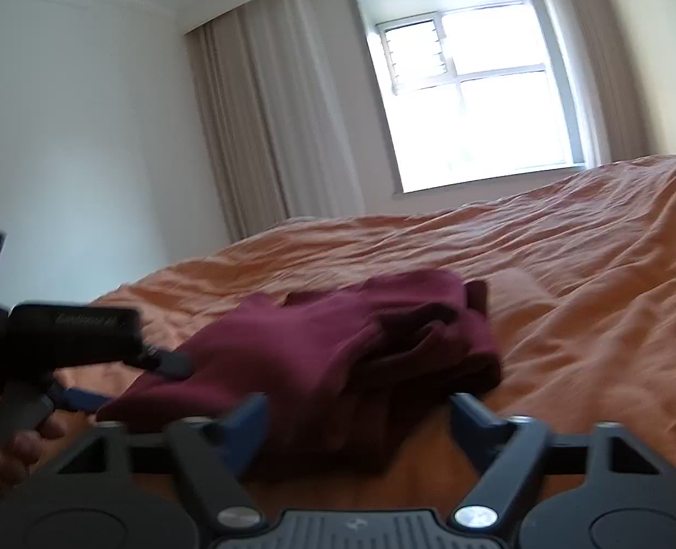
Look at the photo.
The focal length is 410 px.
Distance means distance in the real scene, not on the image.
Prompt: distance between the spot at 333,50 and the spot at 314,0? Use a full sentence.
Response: Between the spot at 333,50 and the spot at 314,0, the distance is 1.6 ft.

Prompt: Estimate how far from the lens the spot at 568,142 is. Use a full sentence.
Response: Along the camera's viewing axis, the spot at 568,142 is 8.6 ft out.

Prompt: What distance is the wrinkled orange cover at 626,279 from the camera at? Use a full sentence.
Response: Relative to the camera, the wrinkled orange cover at 626,279 sits at a depth of 1.0 ft.

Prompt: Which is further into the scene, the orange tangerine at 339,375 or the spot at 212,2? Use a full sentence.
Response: This photo doesn't show any orange tangerine.

